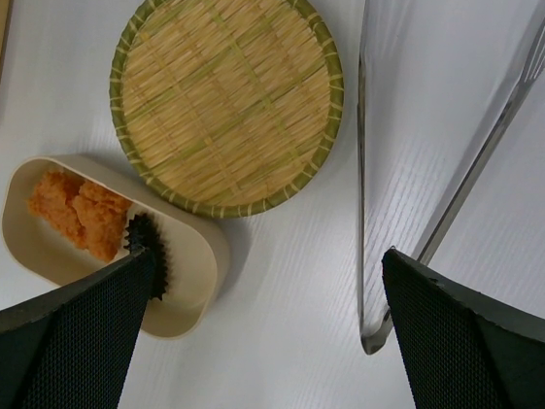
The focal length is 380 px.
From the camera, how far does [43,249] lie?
13.33 inches

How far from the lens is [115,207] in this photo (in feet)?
0.999

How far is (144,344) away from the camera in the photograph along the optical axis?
1.179 ft

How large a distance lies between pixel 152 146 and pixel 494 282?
0.285m

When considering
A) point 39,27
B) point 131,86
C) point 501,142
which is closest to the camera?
point 501,142

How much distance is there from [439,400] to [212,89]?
25.4 centimetres

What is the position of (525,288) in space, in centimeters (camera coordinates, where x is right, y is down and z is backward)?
(19.0, 6.3, -28.1)

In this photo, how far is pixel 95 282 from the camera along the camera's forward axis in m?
0.105

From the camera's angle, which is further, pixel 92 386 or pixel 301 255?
pixel 301 255

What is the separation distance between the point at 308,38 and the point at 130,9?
148 mm

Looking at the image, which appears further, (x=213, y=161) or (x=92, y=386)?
(x=213, y=161)

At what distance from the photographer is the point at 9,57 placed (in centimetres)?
32.8

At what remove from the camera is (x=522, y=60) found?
254 mm

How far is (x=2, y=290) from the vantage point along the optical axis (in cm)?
37.9

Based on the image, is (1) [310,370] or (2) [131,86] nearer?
(2) [131,86]

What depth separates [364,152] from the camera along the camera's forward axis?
285 mm

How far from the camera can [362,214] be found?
11.57 inches

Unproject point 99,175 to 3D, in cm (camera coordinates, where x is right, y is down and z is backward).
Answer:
(-13.5, -2.3, -29.8)

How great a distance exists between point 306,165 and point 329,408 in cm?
21.8

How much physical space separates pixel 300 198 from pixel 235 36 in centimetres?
13.0

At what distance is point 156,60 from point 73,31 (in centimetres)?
8.7

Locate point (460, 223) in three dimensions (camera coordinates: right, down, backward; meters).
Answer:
(0.141, 0.014, -0.282)

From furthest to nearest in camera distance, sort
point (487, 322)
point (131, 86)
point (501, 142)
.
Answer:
1. point (131, 86)
2. point (501, 142)
3. point (487, 322)
